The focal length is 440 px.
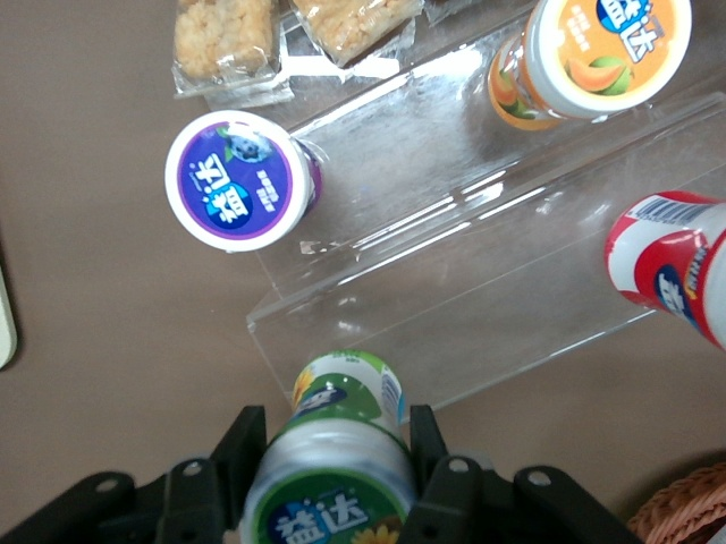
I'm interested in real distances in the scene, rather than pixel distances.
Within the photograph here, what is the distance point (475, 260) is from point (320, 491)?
11.9 cm

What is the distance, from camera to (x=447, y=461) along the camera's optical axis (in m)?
0.107

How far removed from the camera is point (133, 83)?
0.325 m

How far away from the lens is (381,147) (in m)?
0.323

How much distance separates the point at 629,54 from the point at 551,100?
0.029 meters

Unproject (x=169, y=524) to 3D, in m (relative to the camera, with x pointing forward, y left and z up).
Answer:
(0.080, 0.037, -0.046)

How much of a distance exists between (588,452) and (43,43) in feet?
1.773

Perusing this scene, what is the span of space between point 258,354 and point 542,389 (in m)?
0.238

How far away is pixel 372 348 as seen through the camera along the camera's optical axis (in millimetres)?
205

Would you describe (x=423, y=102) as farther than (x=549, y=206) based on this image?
Yes

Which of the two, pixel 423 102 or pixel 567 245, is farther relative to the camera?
pixel 423 102

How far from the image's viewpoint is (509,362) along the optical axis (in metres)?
0.206

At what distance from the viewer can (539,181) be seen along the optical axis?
0.191 m

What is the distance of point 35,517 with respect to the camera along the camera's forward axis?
90mm

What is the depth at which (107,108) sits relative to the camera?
1.079ft

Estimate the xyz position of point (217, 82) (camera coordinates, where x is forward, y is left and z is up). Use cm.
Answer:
(27.4, 9.5, 12.0)

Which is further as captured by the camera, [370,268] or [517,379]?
[517,379]
